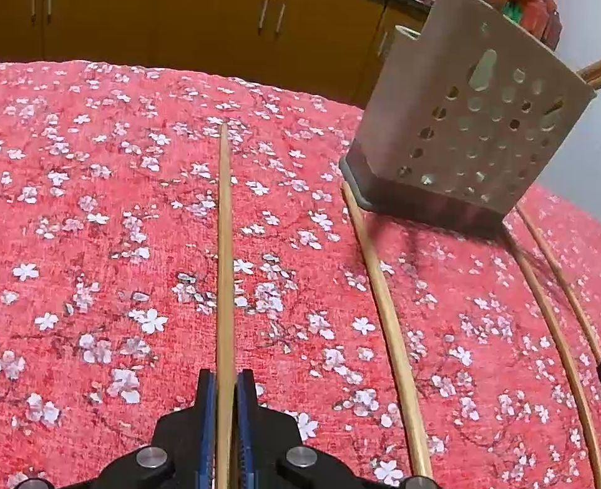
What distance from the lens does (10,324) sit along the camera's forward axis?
0.108 m

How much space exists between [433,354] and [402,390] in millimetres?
33

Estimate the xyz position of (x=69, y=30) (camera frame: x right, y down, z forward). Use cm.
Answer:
(-71.1, -74.2, 96.7)

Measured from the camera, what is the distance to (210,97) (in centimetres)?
28.1

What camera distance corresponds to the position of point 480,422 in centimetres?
15.2

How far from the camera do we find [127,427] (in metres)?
0.102

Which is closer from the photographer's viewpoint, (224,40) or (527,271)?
(527,271)

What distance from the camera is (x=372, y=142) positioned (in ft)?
0.750

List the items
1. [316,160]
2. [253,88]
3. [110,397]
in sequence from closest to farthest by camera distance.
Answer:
[110,397], [316,160], [253,88]

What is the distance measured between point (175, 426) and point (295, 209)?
0.147 m

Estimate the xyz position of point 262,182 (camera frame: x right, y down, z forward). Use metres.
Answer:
(-0.021, -0.036, 0.220)

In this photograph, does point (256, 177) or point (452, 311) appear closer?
point (452, 311)

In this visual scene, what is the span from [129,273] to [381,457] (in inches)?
4.83

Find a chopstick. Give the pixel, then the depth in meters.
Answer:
[225,255], 0.167 meters

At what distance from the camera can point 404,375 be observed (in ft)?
0.494

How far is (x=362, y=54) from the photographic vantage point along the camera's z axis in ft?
4.245

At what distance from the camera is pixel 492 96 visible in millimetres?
187

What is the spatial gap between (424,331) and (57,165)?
0.209m
